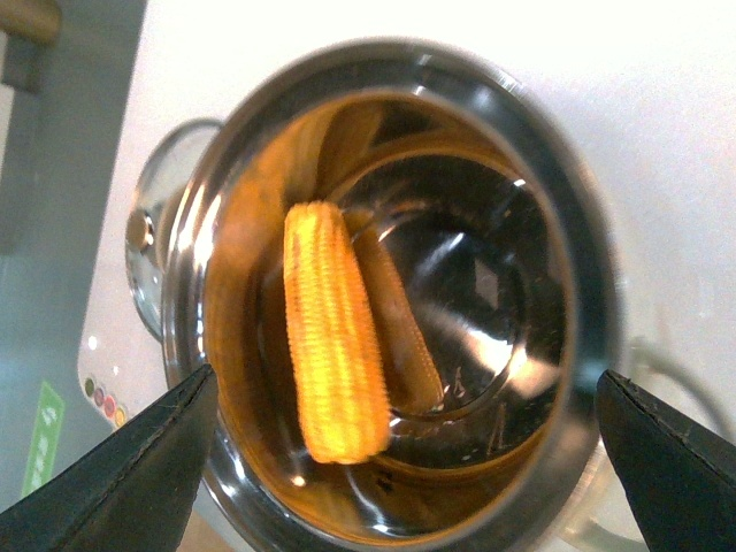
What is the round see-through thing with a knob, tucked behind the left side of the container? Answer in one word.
Lid
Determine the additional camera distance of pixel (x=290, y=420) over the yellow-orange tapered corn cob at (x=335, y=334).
5 cm.
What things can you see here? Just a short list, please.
Corn cob, metal pot, clear lid, white surface, gripper fingers
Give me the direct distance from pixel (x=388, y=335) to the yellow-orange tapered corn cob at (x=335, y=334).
5 cm.
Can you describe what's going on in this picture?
A shiny metal pot sits on a white surface with a yellow-orange corn cob inside, and the cob's reflection shows on the pot's inner wall. A clear lid with a metal knob lies partly hidden beside the pot. Dark gripper fingers reach in from the lower left and lower right corners.
